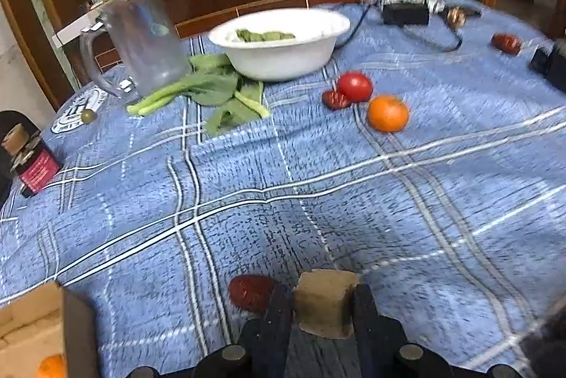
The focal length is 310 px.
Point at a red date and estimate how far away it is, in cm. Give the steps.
Position in the image: (252, 291)
Opposite edges: (245, 311), (253, 274)
Span in the image = sqrt((253 - 245)^2 + (311 - 274)^2) = 38 px
Physical span ≈ 2.0 cm
Depth = focal length * physical span / span in the image = 310 * 2.0 / 38 = 16.3 cm
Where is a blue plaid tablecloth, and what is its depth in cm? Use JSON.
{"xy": [423, 197], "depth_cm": 19.1}
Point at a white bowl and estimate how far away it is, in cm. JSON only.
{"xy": [282, 42], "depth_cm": 24.3}
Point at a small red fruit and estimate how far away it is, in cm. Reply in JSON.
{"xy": [336, 99], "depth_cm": 25.3}
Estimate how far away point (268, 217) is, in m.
0.20
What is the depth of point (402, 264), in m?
0.17
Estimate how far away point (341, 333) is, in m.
0.12
